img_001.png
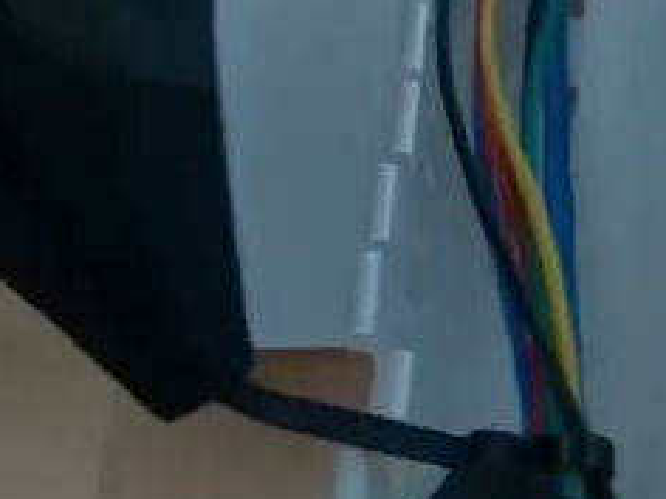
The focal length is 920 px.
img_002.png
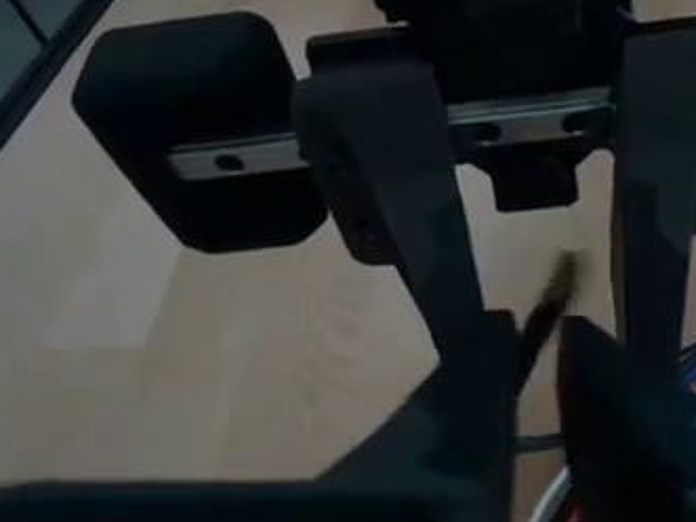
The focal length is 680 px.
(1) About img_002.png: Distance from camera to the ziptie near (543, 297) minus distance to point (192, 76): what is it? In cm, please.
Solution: 11.8cm
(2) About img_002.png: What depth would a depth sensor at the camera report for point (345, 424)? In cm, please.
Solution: 25.2cm
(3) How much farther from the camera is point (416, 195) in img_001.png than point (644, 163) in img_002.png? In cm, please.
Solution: 6.5cm
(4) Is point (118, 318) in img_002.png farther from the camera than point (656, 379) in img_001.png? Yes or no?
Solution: yes
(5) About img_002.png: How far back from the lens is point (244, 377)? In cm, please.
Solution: 27.1cm
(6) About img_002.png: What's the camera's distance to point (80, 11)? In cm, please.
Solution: 46.9cm
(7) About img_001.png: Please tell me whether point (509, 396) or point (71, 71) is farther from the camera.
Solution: point (509, 396)
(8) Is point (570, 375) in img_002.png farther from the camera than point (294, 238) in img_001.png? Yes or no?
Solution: no
